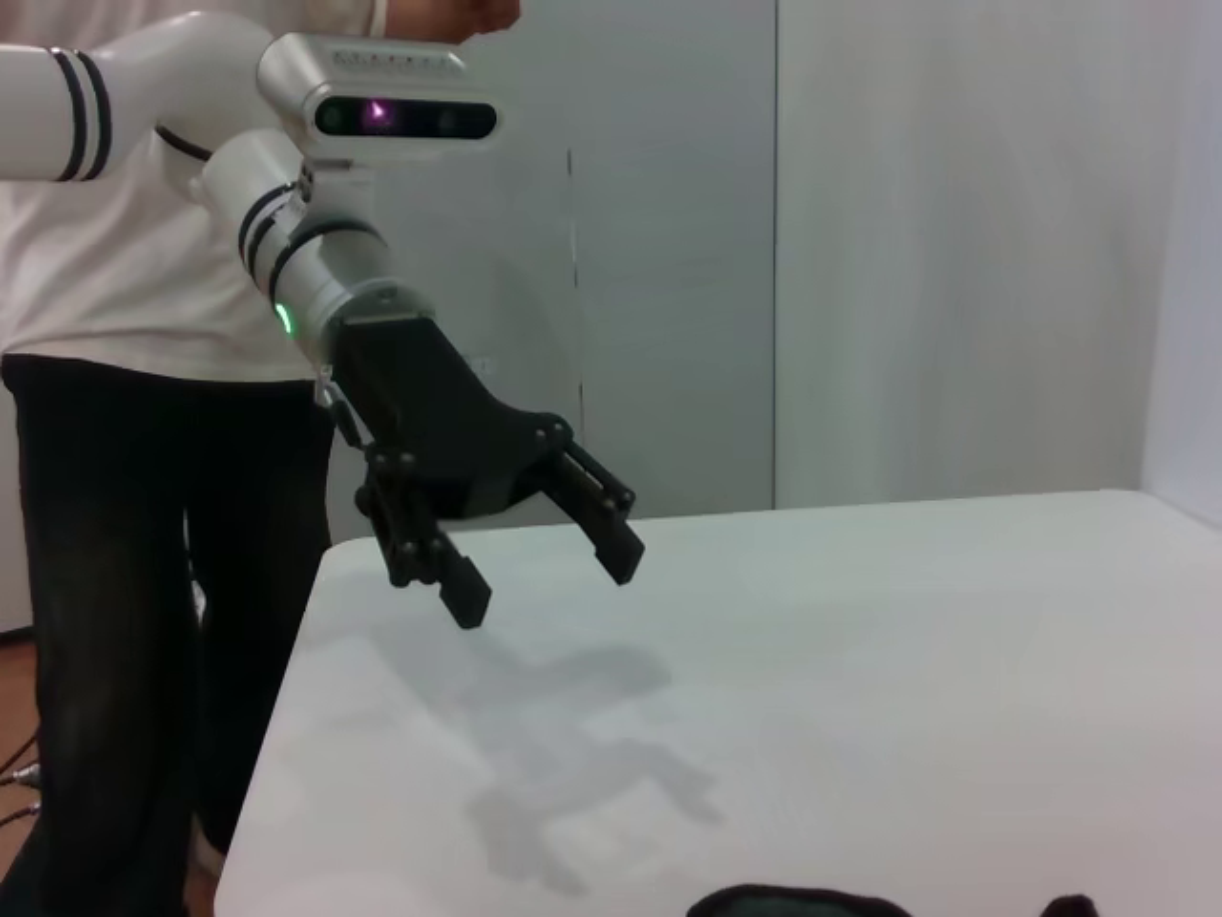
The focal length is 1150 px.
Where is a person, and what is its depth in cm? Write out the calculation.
Position in the image: (155, 480)
Endpoints: (25, 526), (327, 526)
Apparent size = 327 - 25 = 302 px
Actual size: about 32.9 cm
Distance from the camera = focal length * actual size / apparent size = 1150 * 32.9 / 302 = 125.3 cm
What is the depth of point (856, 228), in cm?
162.0
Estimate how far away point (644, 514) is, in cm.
202.4
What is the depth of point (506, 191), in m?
1.829
